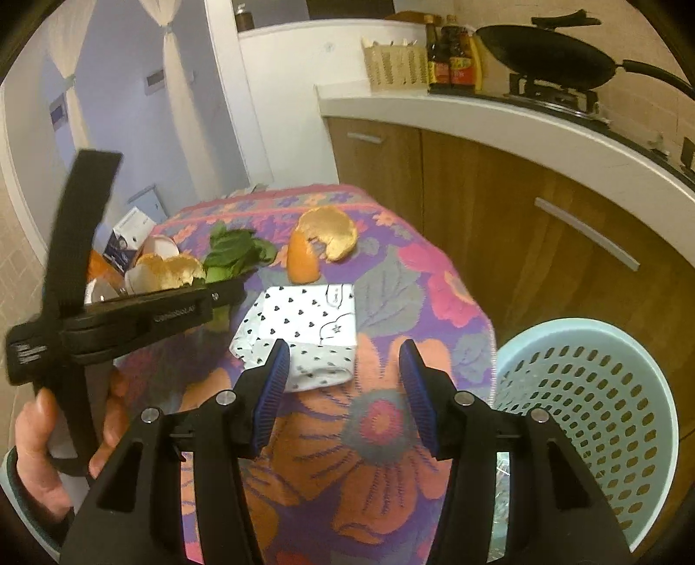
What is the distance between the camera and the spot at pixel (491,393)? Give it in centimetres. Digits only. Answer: 13.4
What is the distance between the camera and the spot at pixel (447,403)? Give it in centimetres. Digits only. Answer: 7.7
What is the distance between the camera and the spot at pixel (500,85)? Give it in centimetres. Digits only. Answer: 59.6
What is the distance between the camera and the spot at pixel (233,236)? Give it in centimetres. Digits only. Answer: 21.5
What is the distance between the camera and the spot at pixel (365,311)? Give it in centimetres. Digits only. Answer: 17.6
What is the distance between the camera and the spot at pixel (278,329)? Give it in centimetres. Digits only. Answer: 15.9
